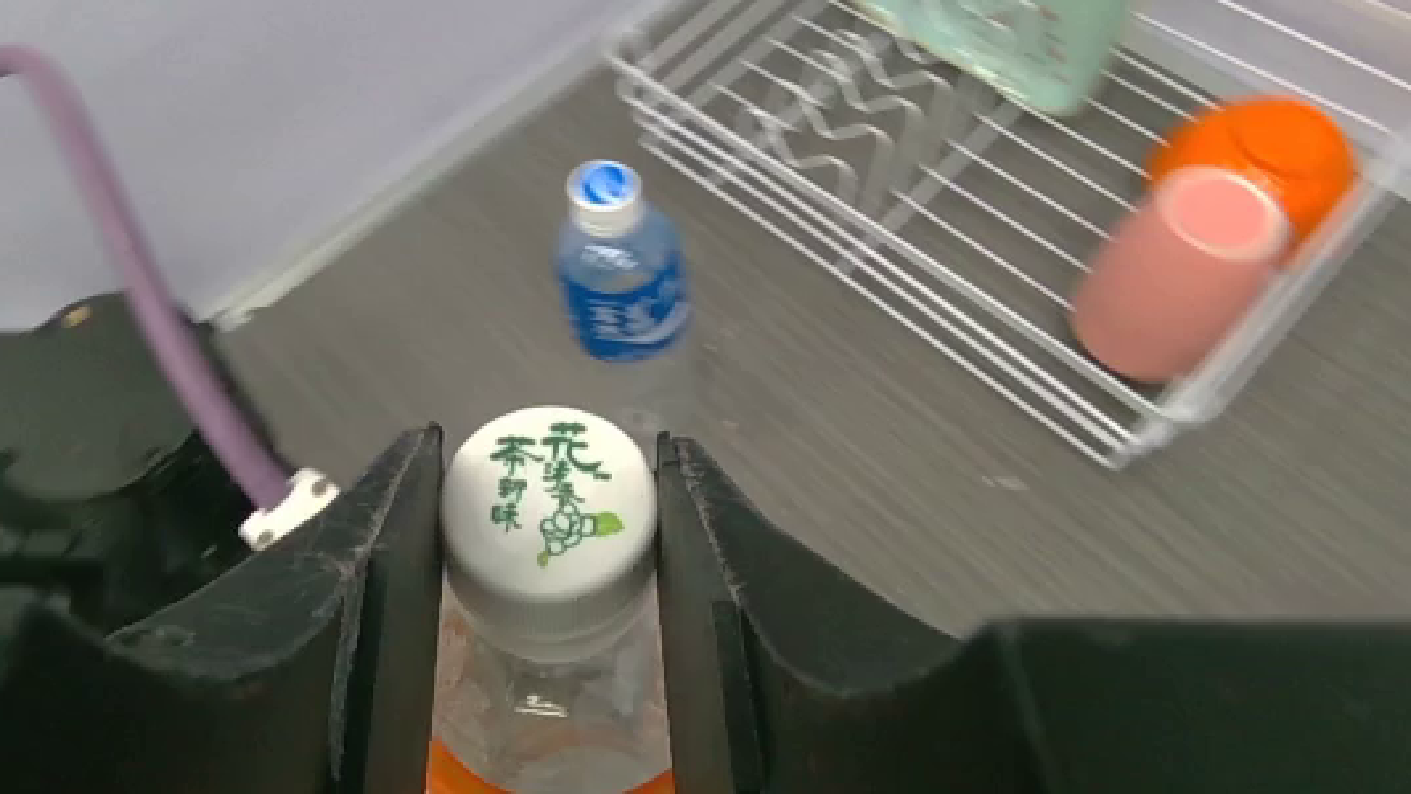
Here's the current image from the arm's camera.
(1) If the white cap at pixel [549, 504] is nudged a bit to the right in the camera view, does the horizontal gap between it and the pink cup shrink? Return JSON.
Solution: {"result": "yes"}
(2) Would sliding the pink cup a little leftward in the image bring it nearer to the white cap at pixel [549, 504]? Return JSON.
Solution: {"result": "yes"}
(3) With view-space z negative in front of the camera, would the pink cup or the white cap at pixel [549, 504] have a z of smaller magnitude? Answer the white cap at pixel [549, 504] or the pink cup. Return JSON.
Solution: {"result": "the white cap"}
